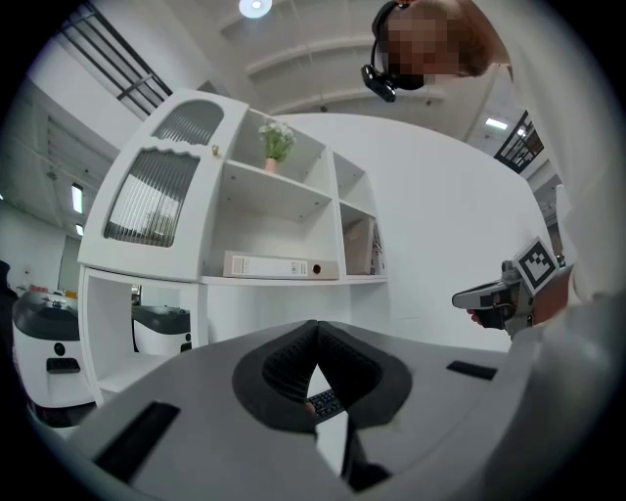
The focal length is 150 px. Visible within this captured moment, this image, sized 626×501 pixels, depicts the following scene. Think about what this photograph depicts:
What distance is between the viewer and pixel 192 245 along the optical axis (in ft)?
0.81

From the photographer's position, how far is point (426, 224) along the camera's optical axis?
2.721 feet

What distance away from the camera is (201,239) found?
0.26 metres

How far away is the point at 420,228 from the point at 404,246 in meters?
0.17

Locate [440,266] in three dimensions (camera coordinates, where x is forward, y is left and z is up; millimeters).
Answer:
(742, -773, -107)

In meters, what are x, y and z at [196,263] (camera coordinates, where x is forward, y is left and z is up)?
(0.244, 0.232, -0.029)

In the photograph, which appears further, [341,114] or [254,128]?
[341,114]

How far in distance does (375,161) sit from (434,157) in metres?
0.55

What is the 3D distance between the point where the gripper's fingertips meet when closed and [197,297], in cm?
27.8

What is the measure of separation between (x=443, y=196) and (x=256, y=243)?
4.090 feet

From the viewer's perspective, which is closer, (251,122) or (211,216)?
(211,216)

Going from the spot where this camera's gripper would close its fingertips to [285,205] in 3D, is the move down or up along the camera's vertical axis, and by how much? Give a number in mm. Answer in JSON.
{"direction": "up", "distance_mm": 227}

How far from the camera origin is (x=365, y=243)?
1.989 feet

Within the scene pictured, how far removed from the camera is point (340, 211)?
0.63 meters

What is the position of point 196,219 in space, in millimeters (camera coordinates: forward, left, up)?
(259, 249, 62)

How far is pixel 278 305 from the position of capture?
3.152ft

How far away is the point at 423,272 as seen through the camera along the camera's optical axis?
0.77 metres

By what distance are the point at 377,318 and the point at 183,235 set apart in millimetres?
780

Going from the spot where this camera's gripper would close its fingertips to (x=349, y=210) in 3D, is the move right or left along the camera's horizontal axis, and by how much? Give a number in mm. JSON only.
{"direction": "right", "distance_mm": 146}

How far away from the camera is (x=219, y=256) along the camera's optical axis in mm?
481

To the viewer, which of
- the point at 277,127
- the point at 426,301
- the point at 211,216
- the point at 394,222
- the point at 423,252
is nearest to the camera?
the point at 211,216

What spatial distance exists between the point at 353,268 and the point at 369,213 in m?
0.28

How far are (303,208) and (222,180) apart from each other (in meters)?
0.33

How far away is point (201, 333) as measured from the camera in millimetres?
243

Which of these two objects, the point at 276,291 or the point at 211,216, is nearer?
the point at 211,216

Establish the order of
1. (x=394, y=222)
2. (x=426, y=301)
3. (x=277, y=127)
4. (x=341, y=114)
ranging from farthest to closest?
(x=341, y=114), (x=394, y=222), (x=426, y=301), (x=277, y=127)

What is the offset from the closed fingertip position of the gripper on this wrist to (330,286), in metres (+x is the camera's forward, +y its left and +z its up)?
(0.803, -0.091, -0.181)
